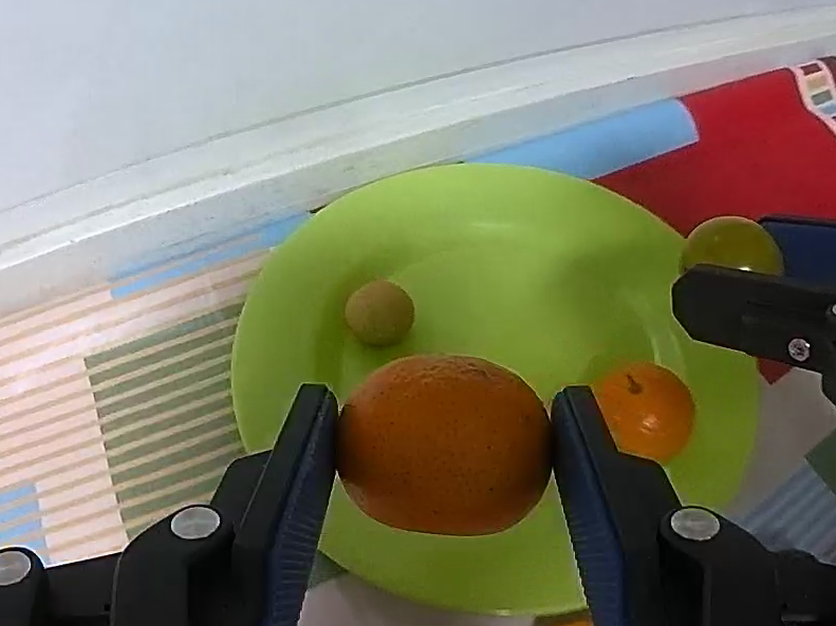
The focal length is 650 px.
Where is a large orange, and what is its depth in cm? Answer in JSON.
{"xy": [442, 442], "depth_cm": 10.3}
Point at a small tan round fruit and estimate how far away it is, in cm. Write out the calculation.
Location: (377, 314)
Opposite edges: (356, 289), (404, 337)
Size in the image = √((404 - 356)² + (337 - 289)²) = 68 px
Real size ≈ 2.8 cm
Depth = focal length × real size / size in the image = 650 × 2.8 / 68 = 26.8 cm
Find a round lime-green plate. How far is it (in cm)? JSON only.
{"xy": [531, 270], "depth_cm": 30.3}
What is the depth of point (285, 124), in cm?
29.4
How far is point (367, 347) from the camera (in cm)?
27.1
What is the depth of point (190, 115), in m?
0.265
